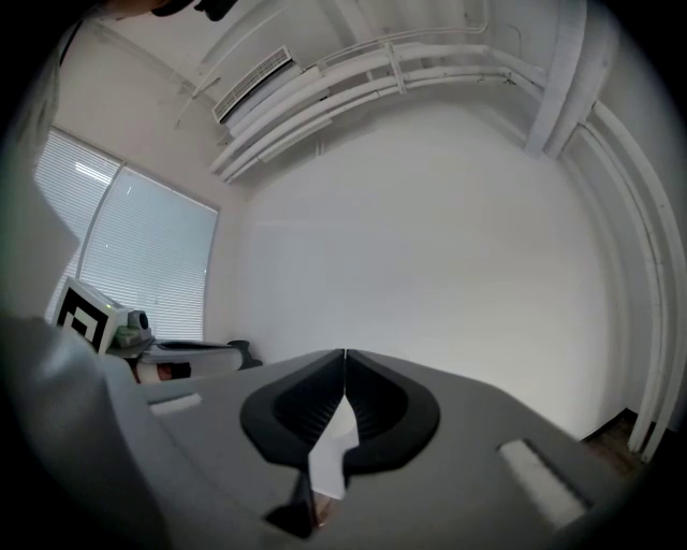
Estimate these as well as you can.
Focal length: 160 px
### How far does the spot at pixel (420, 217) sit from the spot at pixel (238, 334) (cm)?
Around 169.6 centimeters, point to point.

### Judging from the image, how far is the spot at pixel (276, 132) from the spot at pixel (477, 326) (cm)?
They're about 197.1 centimeters apart.

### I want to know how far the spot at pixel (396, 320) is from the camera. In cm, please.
Depth: 76.7 centimeters.

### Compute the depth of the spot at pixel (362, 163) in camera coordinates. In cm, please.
Its depth is about 107.2 centimeters.

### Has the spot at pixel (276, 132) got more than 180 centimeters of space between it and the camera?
No.

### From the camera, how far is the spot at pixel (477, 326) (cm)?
Approximately 60.1 centimeters.

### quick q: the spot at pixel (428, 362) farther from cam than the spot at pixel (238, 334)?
No.

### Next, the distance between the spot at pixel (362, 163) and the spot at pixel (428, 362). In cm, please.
~133.3 centimeters

